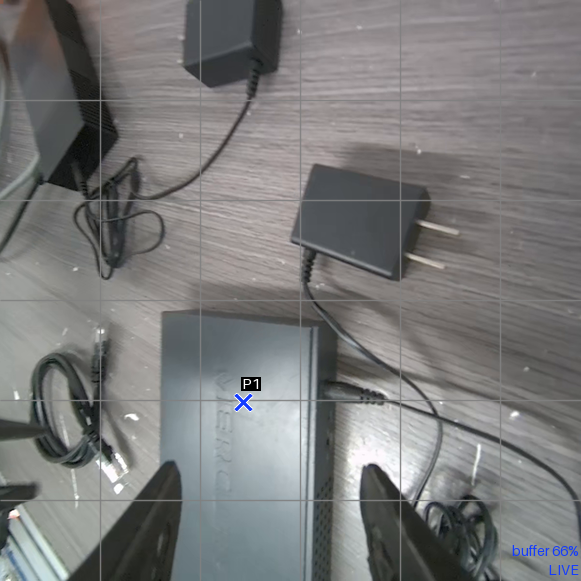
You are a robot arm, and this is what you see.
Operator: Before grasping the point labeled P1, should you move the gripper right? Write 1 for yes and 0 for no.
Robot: 0
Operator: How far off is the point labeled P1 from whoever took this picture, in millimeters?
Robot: 166
